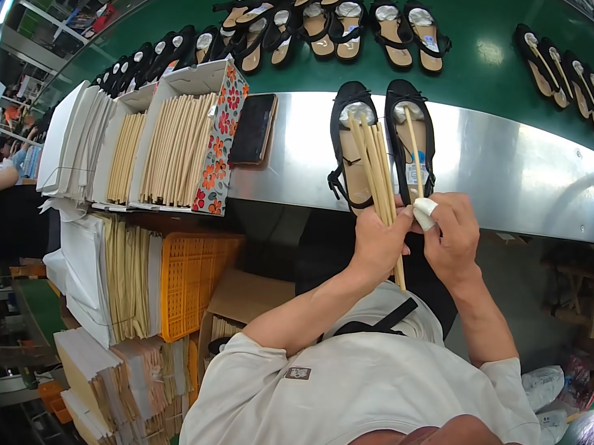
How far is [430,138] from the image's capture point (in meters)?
0.373

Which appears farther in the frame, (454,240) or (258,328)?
(258,328)

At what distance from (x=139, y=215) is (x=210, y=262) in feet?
1.210

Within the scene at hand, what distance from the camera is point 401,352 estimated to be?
290mm

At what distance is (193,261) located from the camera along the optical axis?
0.907 meters

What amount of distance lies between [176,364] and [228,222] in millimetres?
815

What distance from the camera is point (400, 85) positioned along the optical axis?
38.1cm

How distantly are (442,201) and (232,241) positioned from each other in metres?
1.044

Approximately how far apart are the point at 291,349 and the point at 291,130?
54.71 inches

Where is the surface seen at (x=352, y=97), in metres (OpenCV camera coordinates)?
(0.096, -0.222, 0.398)

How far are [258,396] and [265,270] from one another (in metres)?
1.114

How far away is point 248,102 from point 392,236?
1.390ft

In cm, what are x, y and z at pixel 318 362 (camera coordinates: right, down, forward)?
(2.4, 18.6, 29.5)

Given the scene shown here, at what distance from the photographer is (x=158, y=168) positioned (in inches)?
18.91

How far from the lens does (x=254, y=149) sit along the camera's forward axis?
1.752 feet

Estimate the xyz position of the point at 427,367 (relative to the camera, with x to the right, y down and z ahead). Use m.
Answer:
(0.161, 0.190, 0.250)

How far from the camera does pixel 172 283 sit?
79.5 cm

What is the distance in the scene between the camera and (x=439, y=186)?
4.288 feet

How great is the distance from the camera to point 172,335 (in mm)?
794
